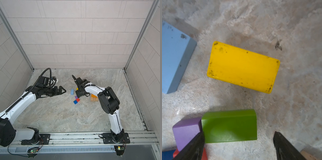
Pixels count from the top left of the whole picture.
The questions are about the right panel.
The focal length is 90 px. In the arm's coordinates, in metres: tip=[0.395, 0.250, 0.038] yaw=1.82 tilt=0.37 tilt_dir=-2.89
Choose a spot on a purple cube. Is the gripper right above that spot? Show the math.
Purple cube: pixel (186, 130)
Where the gripper would land: (237, 134)
Error right in the picture ≈ -0.056 m
Error up in the picture ≈ 0.006 m
Picture right, in the arm's axes = (cos(yaw), sin(yaw)) = (cos(1.82), sin(1.82)) = (-0.247, 0.969)
Picture up, in the arm's axes = (-sin(yaw), cos(yaw)) = (-0.969, -0.247)
Move = error right * picture right + error up * picture up = -0.056 * (-0.247, 0.969) + 0.006 * (-0.969, -0.247) = (0.008, -0.056) m
Goal = tip + move = (0.395, 0.250) + (0.008, -0.056) = (0.403, 0.194) m
Distance to move = sqrt(0.008^2 + (-0.056)^2) = 0.057 m
Lined up (within 0.02 m)? 0.057 >= 0.02, so no
